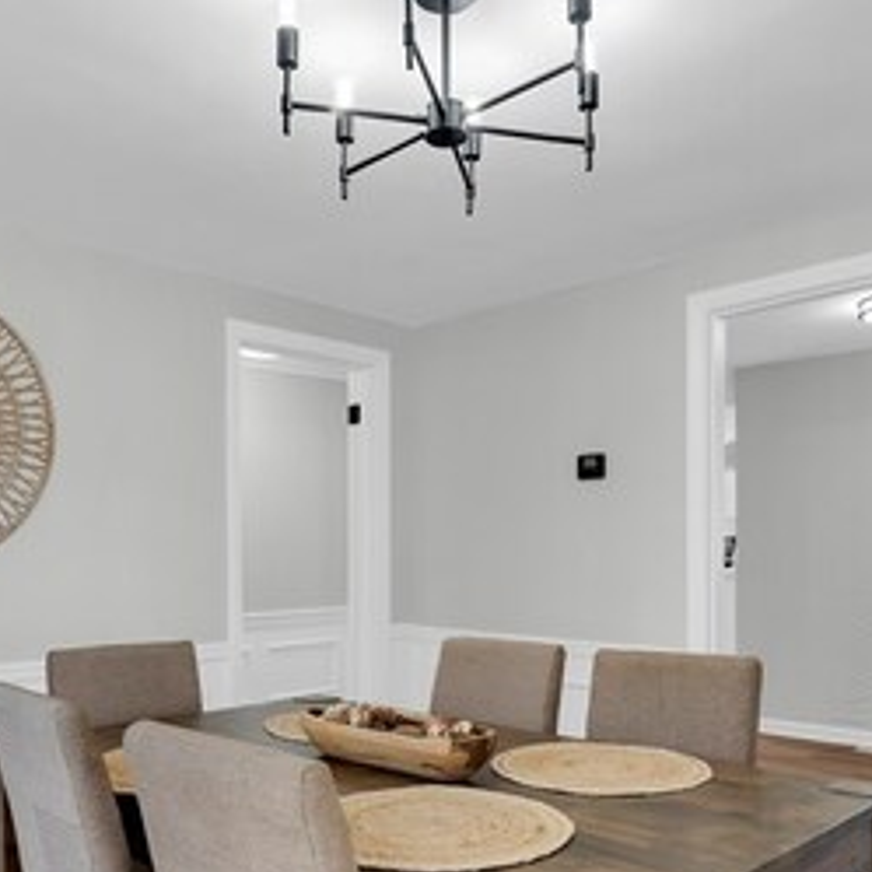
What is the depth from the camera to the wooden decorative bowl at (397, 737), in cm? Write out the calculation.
Edge pixels: (299, 722), (490, 758)
Physical size across the view: about 37.8 cm
Size in the image = sqrt((490 - 299)^2 + (758 - 722)^2) = 194 px
Focal length: about 950 px
Depth = focal length * physical size / size in the image = 950 * 37.8 / 194 = 185.1 cm
